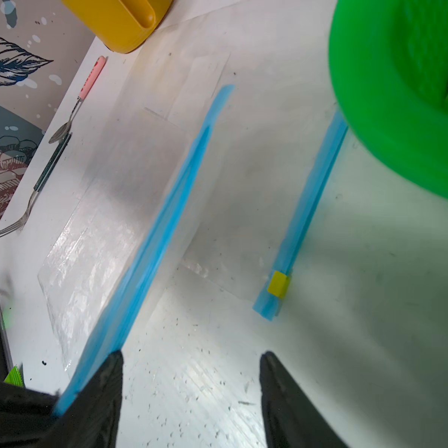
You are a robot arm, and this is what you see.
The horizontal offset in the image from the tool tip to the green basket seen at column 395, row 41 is 3 inches right.
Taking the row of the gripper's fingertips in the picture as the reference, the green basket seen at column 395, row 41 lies above it.
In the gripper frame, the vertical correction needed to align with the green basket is 4 inches up.
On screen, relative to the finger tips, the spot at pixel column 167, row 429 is lower.
